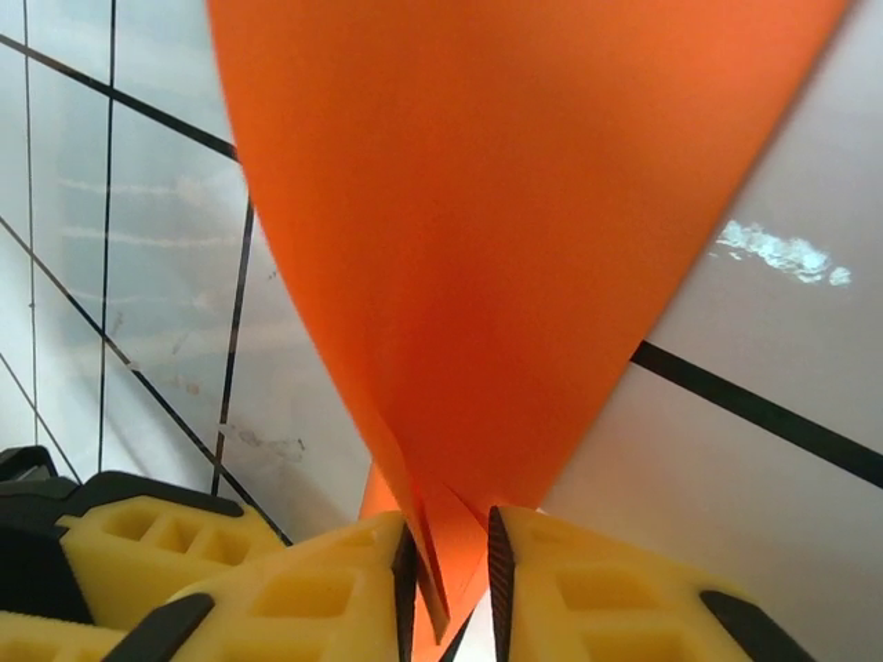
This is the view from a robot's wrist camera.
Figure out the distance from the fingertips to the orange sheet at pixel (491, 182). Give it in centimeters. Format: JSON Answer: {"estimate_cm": 6}
